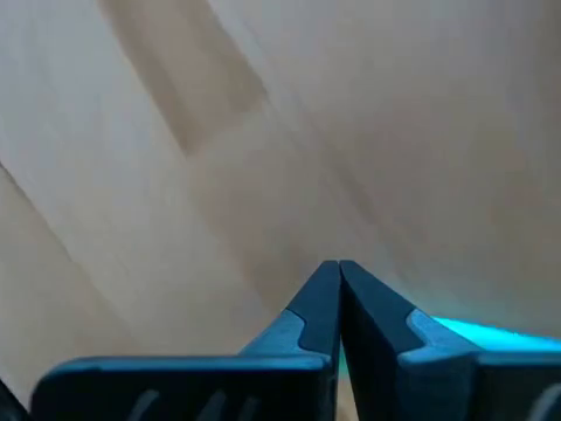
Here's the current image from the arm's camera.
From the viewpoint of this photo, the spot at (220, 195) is 12 centimetres away.
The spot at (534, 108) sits 10 centimetres from the camera.
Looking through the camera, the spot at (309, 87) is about 11 centimetres away.
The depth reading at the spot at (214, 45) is 11 centimetres.
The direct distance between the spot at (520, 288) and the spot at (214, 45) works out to 12 centimetres.
